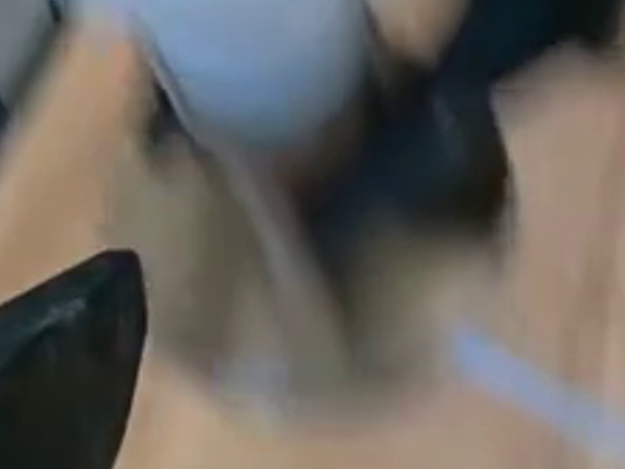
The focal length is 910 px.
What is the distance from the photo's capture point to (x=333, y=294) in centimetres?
19.7

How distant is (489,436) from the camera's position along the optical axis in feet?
1.192

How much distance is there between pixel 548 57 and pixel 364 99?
0.042 meters

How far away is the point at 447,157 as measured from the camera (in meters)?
0.183

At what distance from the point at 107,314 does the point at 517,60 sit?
0.360 feet

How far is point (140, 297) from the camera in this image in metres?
0.109

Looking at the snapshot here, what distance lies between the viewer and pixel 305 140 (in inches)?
6.76

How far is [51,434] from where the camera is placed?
8.5 centimetres

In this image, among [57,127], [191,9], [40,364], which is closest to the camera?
[40,364]

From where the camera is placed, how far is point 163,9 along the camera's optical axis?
128mm

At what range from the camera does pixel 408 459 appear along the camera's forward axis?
364 millimetres

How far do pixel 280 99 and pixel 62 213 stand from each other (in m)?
0.313

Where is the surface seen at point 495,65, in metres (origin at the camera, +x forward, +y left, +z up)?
(0.173, -0.036, 0.033)

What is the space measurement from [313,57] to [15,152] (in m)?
0.358

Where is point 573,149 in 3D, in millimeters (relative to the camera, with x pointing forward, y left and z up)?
(423, -126, 41)

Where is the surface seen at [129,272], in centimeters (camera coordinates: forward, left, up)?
(10.4, 2.0, -0.4)

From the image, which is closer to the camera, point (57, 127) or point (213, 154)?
point (213, 154)

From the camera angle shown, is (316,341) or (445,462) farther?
(445,462)

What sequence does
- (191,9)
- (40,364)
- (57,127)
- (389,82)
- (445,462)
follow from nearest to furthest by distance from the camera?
(40,364) → (191,9) → (389,82) → (445,462) → (57,127)

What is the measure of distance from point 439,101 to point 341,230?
0.035m

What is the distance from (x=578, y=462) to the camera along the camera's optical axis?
0.352 meters

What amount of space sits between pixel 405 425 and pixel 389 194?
206 millimetres
